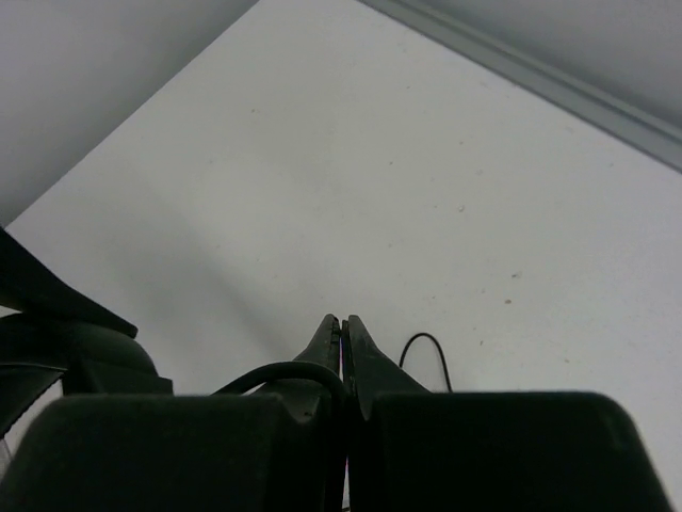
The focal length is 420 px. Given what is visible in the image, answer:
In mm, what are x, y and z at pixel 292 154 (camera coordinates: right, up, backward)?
(-63, 128, -512)

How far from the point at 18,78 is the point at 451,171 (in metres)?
0.591

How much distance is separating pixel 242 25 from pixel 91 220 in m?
0.356

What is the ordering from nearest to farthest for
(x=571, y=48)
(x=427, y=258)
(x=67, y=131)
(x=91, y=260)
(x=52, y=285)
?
(x=52, y=285)
(x=427, y=258)
(x=571, y=48)
(x=91, y=260)
(x=67, y=131)

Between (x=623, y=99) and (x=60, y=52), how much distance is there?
72.6cm

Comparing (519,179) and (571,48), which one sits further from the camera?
(571,48)

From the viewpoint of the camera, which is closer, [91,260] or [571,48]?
[571,48]

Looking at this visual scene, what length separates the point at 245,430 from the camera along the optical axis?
0.032 meters

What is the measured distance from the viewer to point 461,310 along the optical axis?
1.307ft

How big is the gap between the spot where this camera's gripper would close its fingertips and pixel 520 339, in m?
0.284

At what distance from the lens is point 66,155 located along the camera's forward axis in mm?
663

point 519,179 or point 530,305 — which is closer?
point 530,305

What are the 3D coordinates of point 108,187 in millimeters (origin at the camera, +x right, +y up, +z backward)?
(-323, 98, -567)

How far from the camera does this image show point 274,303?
0.448 metres

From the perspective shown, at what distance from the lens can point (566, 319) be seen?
373mm

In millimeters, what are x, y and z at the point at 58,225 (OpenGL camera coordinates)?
(-390, 46, -564)

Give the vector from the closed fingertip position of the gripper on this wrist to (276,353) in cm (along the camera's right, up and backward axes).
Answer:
(-6.7, -7.3, -27.9)

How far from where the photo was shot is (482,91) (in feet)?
1.574

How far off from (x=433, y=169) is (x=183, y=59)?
486 mm

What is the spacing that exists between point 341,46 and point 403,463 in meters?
0.604

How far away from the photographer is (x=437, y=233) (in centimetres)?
43.2

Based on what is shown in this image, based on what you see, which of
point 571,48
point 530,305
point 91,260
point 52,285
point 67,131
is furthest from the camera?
point 67,131

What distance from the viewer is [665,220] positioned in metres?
0.383

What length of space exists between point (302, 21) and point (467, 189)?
0.357 m

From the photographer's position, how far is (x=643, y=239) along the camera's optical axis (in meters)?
0.381

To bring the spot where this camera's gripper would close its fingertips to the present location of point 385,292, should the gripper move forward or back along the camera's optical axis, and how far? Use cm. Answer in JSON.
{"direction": "forward", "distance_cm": 27.4}

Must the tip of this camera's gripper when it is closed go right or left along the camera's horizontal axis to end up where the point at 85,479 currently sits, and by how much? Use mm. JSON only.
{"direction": "left", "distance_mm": 16}
